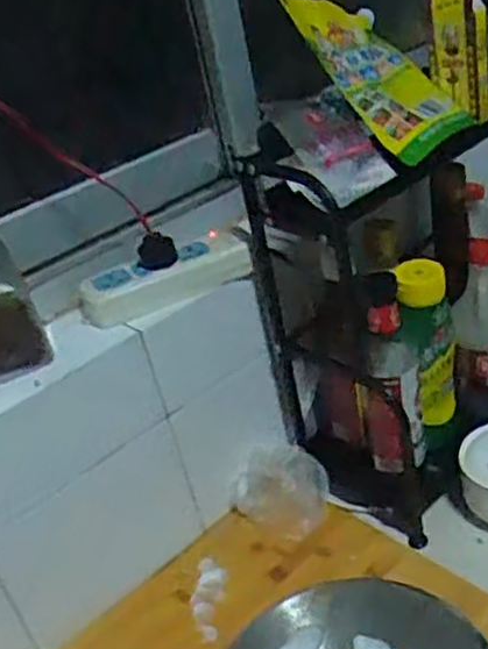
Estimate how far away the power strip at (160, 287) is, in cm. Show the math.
Endpoints: (80, 310), (248, 248)
Actual span ≈ 17.5 cm
Span in pixels = √((248 − 80)² + (310 − 248)²) = 179 px
Focal length ≈ 810 px
Depth = focal length × actual span / span in pixels = 810 × 17.5 / 179 = 79.2 cm
